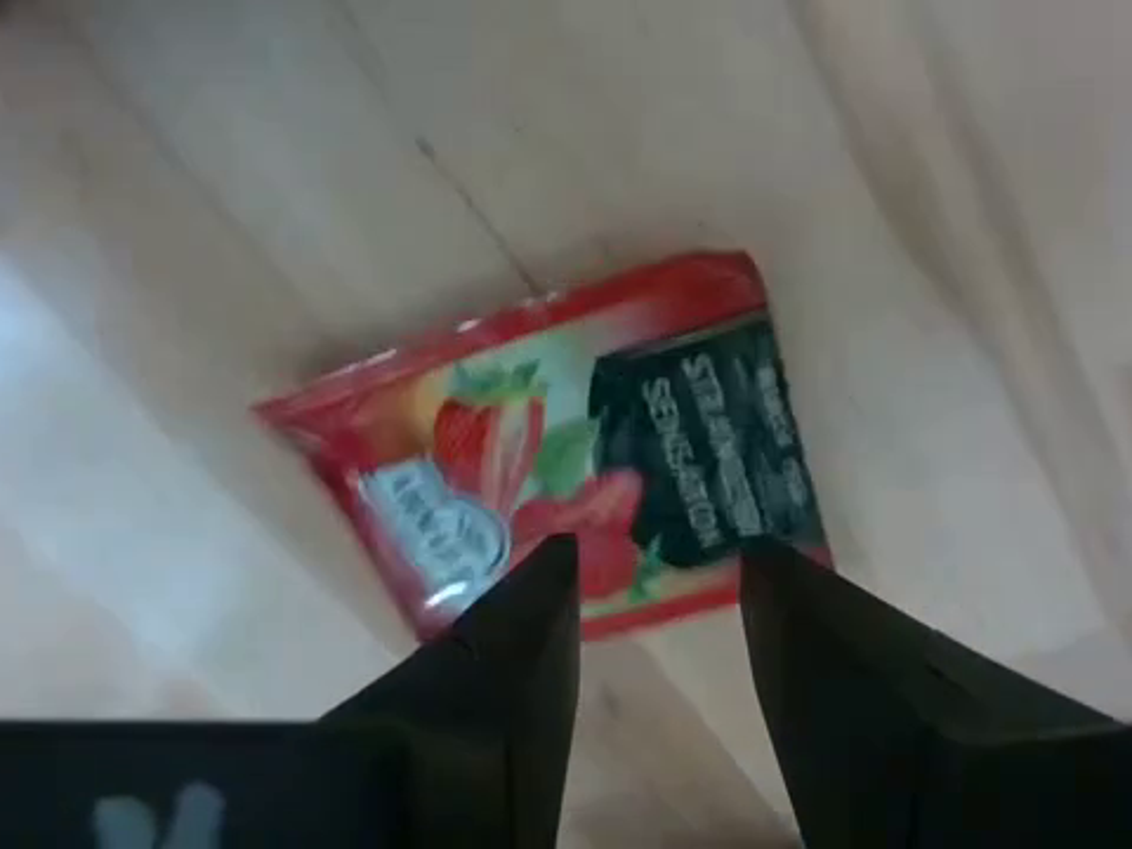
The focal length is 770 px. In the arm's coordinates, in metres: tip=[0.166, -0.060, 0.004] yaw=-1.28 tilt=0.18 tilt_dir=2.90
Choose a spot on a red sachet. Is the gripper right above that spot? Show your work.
Red sachet: pixel (574, 484)
Going straight down, the gripper lands at: (663, 507)
Error right in the picture ≈ -0.013 m
Error up in the picture ≈ 0.004 m
Picture right, in the arm's axes = (cos(yaw), sin(yaw)) = (cos(-1.28), sin(-1.28)) = (0.287, -0.958)
Picture up, in the arm's axes = (-sin(yaw), cos(yaw)) = (0.958, 0.287)
Move = error right × picture right + error up × picture up = -0.013 × (0.287, -0.958) + 0.004 × (0.958, 0.287) = (0.000, 0.014) m
New position = tip + move = (0.166, -0.060) + (0.000, 0.014) = (0.166, -0.046) m
Length of the move = √(0.000² + 0.014²) = 0.014 m
Lined up (within 0.02 m)? 0.014 < 0.02, so yes
